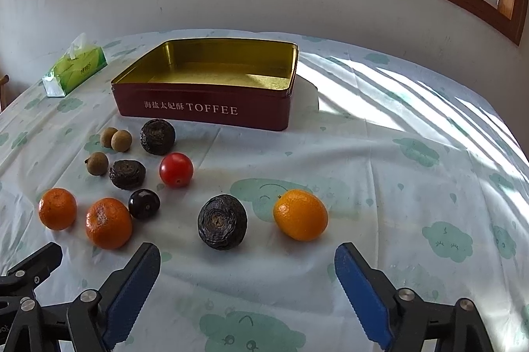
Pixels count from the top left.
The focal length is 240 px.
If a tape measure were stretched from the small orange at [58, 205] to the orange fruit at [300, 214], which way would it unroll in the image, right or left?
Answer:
right
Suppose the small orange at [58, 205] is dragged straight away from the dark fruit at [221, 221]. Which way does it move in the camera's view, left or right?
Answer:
left
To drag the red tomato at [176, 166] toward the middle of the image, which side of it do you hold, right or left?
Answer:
right
